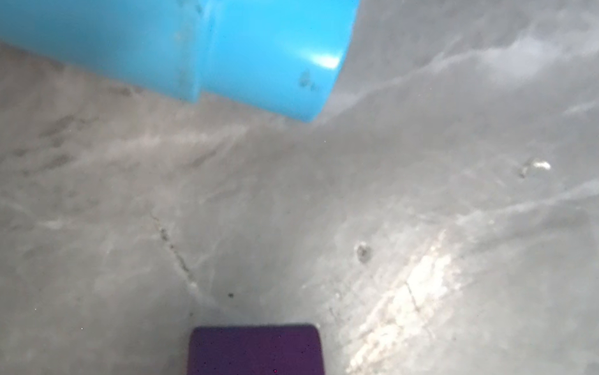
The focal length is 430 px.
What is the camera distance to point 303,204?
95 millimetres

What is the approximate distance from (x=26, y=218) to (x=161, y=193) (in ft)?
0.097

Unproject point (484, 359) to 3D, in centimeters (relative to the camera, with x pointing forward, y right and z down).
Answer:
(10.4, 4.2, 3.8)

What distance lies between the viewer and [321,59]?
0.220ft

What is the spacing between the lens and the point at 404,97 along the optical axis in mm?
96

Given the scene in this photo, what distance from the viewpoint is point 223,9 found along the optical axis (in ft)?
0.205

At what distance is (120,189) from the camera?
0.088m

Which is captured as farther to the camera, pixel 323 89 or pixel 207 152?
pixel 207 152

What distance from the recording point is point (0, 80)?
0.083 metres

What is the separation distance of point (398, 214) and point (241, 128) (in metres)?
0.039

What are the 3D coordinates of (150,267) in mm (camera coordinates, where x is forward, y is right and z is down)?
(90, -33, 17)

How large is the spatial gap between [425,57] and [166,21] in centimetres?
5.7

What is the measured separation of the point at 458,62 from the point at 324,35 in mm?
43

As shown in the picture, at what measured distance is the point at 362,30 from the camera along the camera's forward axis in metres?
0.094

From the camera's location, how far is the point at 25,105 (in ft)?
0.276

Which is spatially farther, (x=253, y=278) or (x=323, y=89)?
(x=253, y=278)
